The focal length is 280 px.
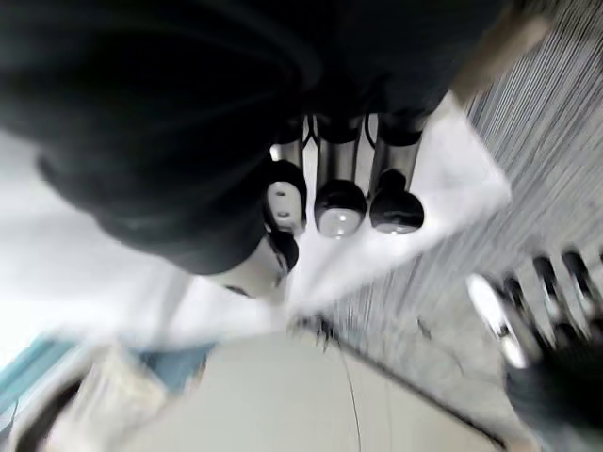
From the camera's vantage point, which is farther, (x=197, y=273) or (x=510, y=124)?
(x=510, y=124)

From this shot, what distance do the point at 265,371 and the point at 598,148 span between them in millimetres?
1506

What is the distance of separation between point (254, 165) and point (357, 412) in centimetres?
152.3

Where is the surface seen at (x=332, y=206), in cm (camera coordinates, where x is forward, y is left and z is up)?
(10.8, -1.4, 1.2)

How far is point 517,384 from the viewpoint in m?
0.188

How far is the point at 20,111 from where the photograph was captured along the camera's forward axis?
0.043m

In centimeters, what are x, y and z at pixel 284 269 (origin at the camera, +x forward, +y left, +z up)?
(10.7, 0.4, -1.2)

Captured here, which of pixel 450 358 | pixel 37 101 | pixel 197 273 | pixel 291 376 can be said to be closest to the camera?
pixel 37 101

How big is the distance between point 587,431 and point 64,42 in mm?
259

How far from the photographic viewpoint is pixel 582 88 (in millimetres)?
380

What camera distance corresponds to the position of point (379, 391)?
4.540 feet

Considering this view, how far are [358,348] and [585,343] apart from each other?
135.8cm

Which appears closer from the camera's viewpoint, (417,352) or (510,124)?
(510,124)

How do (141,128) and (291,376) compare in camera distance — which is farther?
(291,376)

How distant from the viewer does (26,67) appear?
3.9 cm

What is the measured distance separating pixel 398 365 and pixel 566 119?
46.50 inches

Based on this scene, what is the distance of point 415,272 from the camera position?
0.832m

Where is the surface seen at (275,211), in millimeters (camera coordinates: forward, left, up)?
(110, 7, 10)

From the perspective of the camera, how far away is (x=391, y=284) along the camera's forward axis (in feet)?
3.064

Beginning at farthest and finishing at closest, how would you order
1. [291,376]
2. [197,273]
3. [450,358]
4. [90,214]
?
1. [291,376]
2. [450,358]
3. [197,273]
4. [90,214]

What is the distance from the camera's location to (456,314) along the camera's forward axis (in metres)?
0.855

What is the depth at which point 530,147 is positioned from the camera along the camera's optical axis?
471 millimetres
